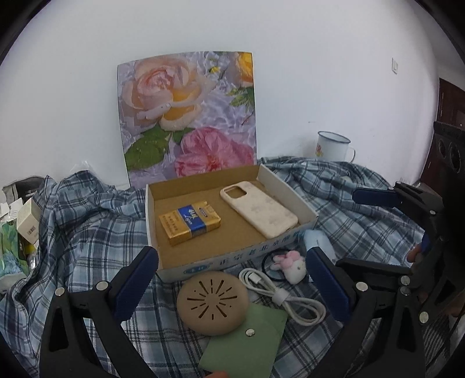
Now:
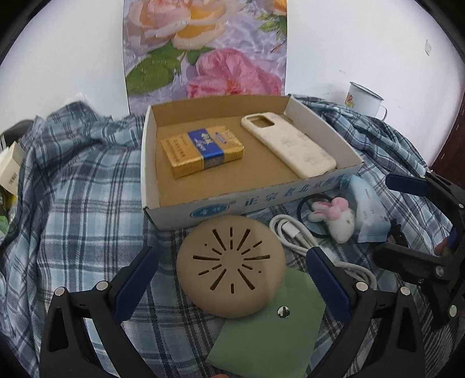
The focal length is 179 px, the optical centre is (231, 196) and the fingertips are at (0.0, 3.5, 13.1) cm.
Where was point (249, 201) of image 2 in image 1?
[222, 262]
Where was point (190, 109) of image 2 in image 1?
[179, 185]
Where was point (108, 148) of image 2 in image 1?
[116, 216]
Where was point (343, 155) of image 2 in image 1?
[303, 212]
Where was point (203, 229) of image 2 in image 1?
[192, 281]
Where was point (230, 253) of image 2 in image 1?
[211, 296]
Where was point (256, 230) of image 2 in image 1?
[228, 280]
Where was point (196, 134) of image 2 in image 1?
[184, 210]
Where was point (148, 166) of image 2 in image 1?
[152, 236]
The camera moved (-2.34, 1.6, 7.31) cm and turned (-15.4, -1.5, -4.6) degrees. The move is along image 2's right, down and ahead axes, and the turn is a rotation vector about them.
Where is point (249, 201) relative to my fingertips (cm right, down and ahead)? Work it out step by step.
Match in image 1: (222, 262)
Lens distortion: small
Without the rotation = (222, 262) rotated by (15.4, 1.5, 4.6) degrees = (224, 210)
Disparity in x = 224 − 249 = -25 px
Pixels from centre = 224 − 231 = -7 px
Depth = (focal length × move right − pixels from centre × move ahead) / disparity = (179 × (-2.34) − (-7) × 7.31) / (-25) = (-418.86 − (-51.17)) / (-25) = -367.69 / (-25) = 14.7 cm
Right of the camera = (x − centre x) × depth / focal length = (249 − 231) × 14.7 / 179 = 1.5 cm
Down from the camera = (y − centre y) × depth / focal length = (201 − 196) × 14.7 / 179 = 0.4 cm
From the fingertips = (right, down, depth) − fingertips = (1.5, 0.4, 14.7) − (0.0, 3.5, 13.1) = (1.5, -3.1, 1.6) cm
Between the fingers? no
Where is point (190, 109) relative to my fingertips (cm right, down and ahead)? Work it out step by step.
Match in image 1: (179, 185)
Lens distortion: too large to triangulate
Depth by eye ≈ 23.9 cm
Right of the camera ≈ -6.1 cm
Down from the camera ≈ -12.9 cm
From the fingertips = (right, down, depth) − fingertips = (-6.1, -12.9, 23.9) − (0.0, 3.5, 13.1) = (-6.1, -16.4, 10.8) cm
Between the fingers? no
